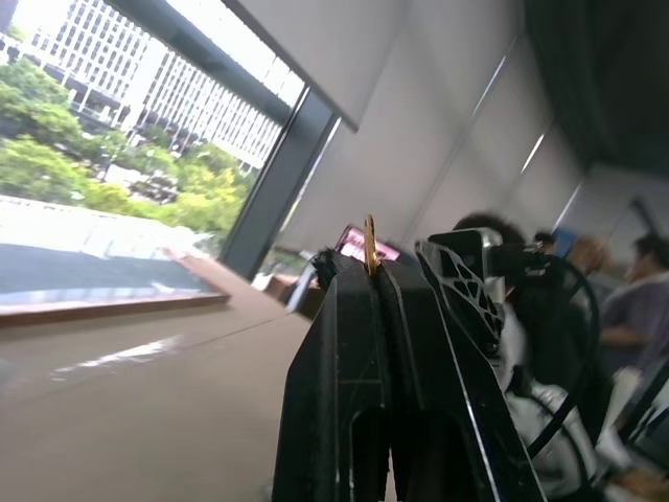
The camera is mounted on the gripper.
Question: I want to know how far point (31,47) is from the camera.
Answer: 1003mm.

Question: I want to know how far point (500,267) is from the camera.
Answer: 239mm.

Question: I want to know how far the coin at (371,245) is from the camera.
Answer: 97mm.

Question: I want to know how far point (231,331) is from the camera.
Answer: 572mm.

